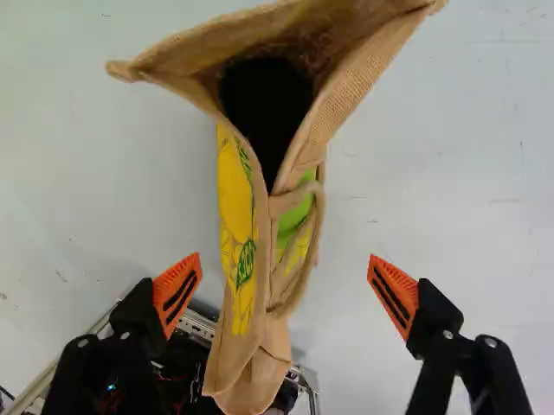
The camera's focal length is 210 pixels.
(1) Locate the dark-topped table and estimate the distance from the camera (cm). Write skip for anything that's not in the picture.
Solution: skip
(2) Taking depth into account, what's the distance between point (53, 239) and the handle at (316, 234)? Write skip for anything that's not in the picture.
Solution: 67.3 cm
(3) bag visible? (Y/N)
Solution: Y
